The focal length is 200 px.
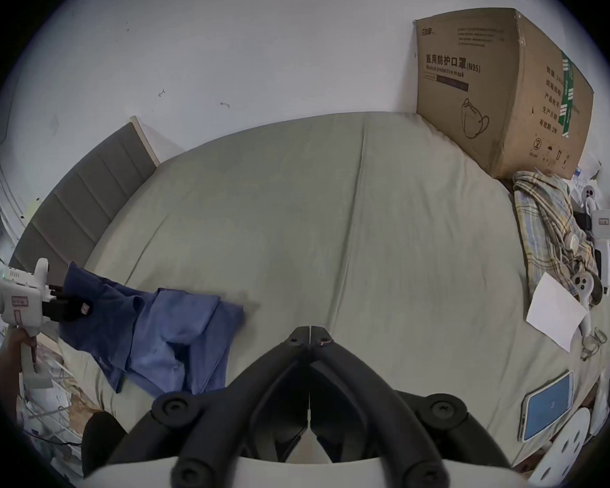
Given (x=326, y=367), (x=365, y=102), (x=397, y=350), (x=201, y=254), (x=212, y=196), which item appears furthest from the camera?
(x=365, y=102)

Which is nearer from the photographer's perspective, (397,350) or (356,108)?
(397,350)

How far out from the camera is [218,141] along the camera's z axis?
82.7cm

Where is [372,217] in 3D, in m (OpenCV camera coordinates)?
(0.113, -0.045, 0.315)

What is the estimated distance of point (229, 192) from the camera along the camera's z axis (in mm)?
457

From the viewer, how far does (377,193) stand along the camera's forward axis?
0.351 metres

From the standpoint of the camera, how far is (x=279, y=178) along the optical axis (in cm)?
44.9

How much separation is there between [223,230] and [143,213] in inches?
17.97

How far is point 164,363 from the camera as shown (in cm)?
16.5

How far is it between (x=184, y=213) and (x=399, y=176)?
52.8 cm

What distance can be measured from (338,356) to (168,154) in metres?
1.369

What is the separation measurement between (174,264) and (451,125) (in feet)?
2.991

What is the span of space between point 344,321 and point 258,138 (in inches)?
29.12

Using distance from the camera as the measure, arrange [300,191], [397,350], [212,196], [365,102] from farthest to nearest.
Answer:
[365,102], [212,196], [300,191], [397,350]

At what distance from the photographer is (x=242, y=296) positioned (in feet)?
0.877

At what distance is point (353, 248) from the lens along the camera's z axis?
11.18 inches

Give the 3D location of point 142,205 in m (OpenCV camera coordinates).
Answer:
(-0.648, -0.153, 0.593)

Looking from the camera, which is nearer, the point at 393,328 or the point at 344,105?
the point at 393,328

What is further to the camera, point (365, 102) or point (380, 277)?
point (365, 102)

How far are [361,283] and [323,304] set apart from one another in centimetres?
5.7

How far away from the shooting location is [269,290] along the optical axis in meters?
0.266

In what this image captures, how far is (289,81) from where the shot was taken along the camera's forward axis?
669 mm

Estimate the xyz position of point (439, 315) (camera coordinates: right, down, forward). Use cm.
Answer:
(16.8, 8.9, 19.5)
